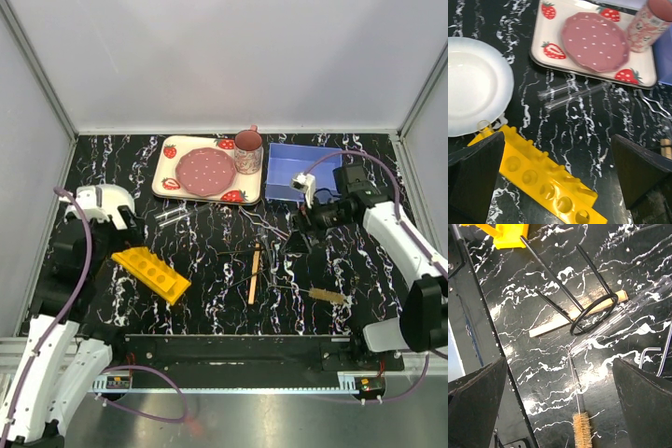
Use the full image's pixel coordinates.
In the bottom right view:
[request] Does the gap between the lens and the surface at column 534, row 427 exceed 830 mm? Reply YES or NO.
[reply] NO
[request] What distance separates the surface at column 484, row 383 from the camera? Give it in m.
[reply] 0.104 m.
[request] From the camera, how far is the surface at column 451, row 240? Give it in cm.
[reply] 44.8 cm, roughly.
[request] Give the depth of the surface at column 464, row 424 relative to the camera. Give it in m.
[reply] Approximately 0.083 m.
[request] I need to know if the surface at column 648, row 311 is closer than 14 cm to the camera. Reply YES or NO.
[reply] NO
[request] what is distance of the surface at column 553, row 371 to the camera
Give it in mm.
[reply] The depth is 323 mm.
